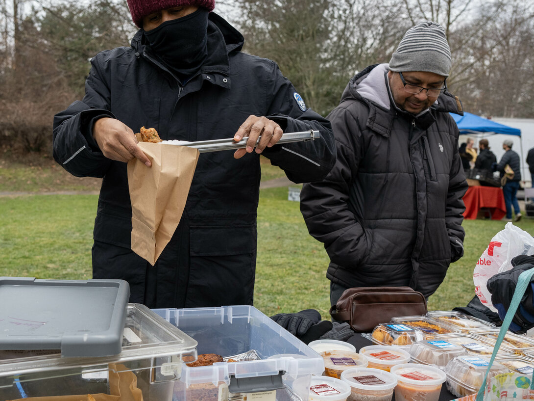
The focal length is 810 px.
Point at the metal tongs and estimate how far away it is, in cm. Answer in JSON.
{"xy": [243, 142], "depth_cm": 181.2}
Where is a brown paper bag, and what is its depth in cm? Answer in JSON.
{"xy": [158, 196], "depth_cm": 171.6}
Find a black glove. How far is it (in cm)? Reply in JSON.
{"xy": [507, 293], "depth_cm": 160.4}
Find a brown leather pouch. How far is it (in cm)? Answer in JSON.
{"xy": [376, 306], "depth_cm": 235.1}
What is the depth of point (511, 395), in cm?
166.4
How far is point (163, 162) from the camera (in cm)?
171.2
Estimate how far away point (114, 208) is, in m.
2.07
